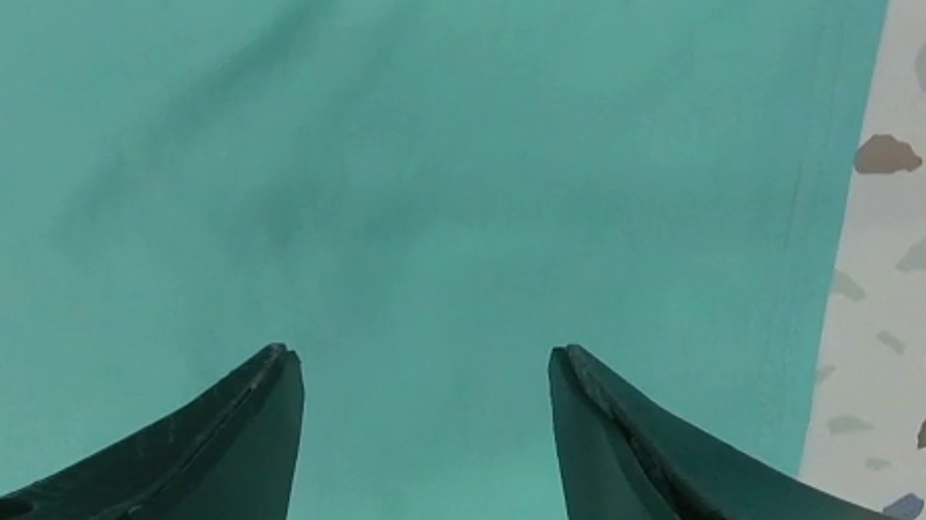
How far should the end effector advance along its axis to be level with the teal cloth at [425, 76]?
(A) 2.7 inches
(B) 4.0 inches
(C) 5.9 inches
B
